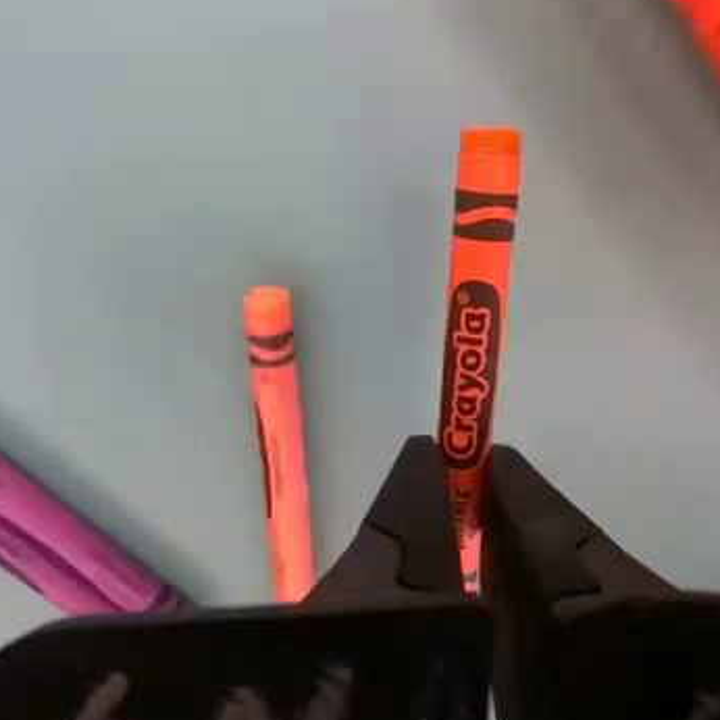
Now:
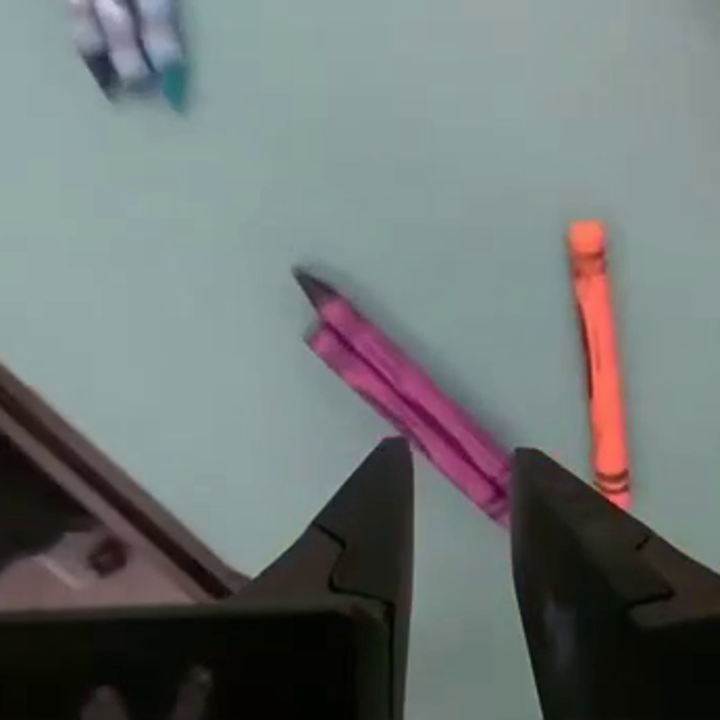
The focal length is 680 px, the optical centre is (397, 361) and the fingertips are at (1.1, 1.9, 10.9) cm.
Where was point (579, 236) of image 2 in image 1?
[260, 305]
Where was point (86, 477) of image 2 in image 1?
out of view
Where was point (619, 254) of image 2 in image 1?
[313, 340]
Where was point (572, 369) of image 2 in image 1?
[248, 482]
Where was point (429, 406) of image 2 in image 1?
[41, 532]
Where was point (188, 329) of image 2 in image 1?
out of view
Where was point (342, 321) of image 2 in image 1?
out of view
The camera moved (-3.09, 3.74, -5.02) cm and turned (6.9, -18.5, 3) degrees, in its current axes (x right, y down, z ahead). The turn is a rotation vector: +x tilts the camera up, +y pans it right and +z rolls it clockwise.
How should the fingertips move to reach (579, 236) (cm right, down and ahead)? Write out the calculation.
Same point in image 1: (260, 305)
Lens distortion: small
With the camera's turn undone = (260, 305) rotated by (-6.9, 18.5, -3) degrees = (481, 389)
Shift in y = 389 - 236 = 153 px
Pixels from centre = 389 - 361 = 28 px
Depth = (focal length * move down - pixels from centre * move ahead) / shift = (680 * 3.74 - 28 * (-5.02)) / 153 = (2543.2 - (-140.56)) / 153 = 2683.76 / 153 = 17.5 cm
Right of the camera = (x - centre x) * depth / focal length = (579 - 397) * 17.5 / 680 = 4.7 cm
Down from the camera = (y - centre y) * depth / focal length = (236 - 361) * 17.5 / 680 = -3.2 cm
From the fingertips = (right, down, depth) - fingertips = (4.7, -3.2, 17.5) - (1.1, 1.9, 10.9) = (3.6, -5.1, 6.6) cm
Between the fingers? no
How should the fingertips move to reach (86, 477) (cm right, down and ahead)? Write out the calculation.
Same point in image 1: out of view, so can't triangulate
Depth: about 20.2 cm
Right of the camera = (x - centre x) * depth / focal length = (86 - 397) * 20.2 / 680 = -9.2 cm
Down from the camera = (y - centre y) * depth / focal length = (477 - 361) * 20.2 / 680 = 3.4 cm
From the fingertips = (right, down, depth) - fingertips = (-9.2, 3.4, 20.2) - (1.1, 1.9, 10.9) = (-10.3, 1.5, 9.3) cm
Between the fingers? no
